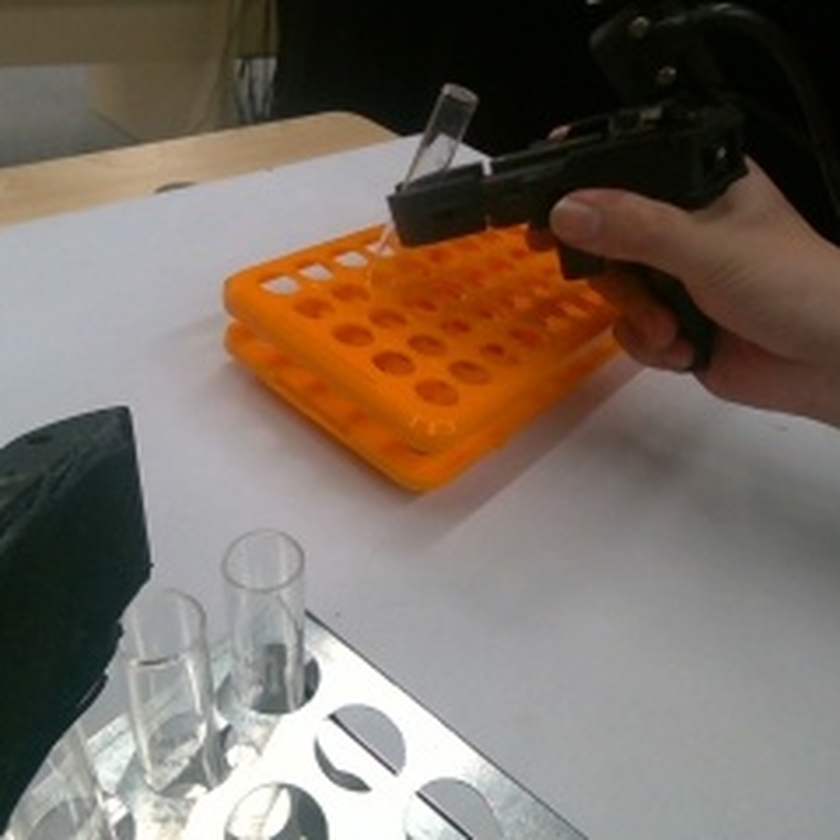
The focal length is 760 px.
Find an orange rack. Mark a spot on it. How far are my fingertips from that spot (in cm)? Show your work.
Where the fingertips would meet: pixel (504, 433), depth ≈ 11.2 cm
Orange rack: pixel (418, 341), depth ≈ 32.4 cm
Forward = object depth - fingertip depth = 32.4 - 11.2 = 21.2 cm
Right of the fingertips ≈ -1.8 cm
Down from the fingertips ≈ -3.6 cm
Total distance = √(forward² + right² + down²) = √(21.2² + (-1.8)² + (-3.6)²) = 21.6 cm
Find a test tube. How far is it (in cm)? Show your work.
Location: (260, 568)
Edge pixels: (232, 621), (302, 621)
Span in pixels = 302 - 232 = 70 px
Actual span ≈ 1.3 cm
Depth = focal length · actual span / span in pixels = 760 · 1.3 / 70 = 14.1 cm
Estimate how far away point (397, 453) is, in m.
0.30
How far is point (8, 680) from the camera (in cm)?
6.5
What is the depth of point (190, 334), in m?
0.37
